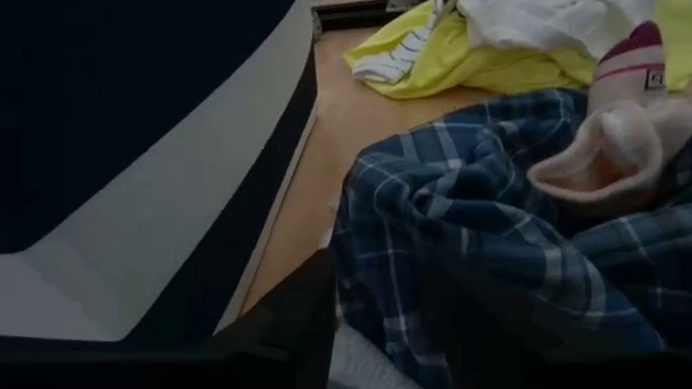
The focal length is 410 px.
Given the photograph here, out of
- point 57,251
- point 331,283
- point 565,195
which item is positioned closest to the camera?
point 331,283

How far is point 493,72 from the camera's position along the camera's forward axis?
1.462 ft

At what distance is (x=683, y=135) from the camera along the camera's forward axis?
6.22 inches

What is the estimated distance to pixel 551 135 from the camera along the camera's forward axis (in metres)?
0.20

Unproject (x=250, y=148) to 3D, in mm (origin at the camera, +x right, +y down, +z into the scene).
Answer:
(-62, -30, 267)

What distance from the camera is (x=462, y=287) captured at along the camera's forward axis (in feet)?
0.27

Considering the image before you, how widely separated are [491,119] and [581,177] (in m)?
0.06

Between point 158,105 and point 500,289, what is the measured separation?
15.2cm

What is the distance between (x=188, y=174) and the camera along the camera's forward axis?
0.20 m

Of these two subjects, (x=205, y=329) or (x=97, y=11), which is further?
(x=205, y=329)

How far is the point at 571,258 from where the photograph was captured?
13.3cm

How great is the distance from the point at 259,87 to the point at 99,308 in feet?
0.54

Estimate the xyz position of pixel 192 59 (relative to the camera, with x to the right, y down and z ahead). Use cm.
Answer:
(-7.1, -6.2, 18.9)

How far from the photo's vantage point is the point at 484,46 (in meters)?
0.43

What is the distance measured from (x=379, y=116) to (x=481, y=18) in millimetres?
143

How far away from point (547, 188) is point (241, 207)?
0.18 meters

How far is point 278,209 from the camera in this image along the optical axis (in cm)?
35.6

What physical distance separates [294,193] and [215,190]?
0.15 m

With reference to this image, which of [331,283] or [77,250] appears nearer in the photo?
[331,283]

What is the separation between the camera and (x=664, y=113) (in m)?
0.16

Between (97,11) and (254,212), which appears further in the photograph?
(254,212)

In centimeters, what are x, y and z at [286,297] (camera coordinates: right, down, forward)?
(-1.1, 1.9, 7.6)

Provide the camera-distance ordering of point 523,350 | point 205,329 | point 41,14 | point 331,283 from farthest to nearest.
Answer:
point 205,329 → point 41,14 → point 331,283 → point 523,350
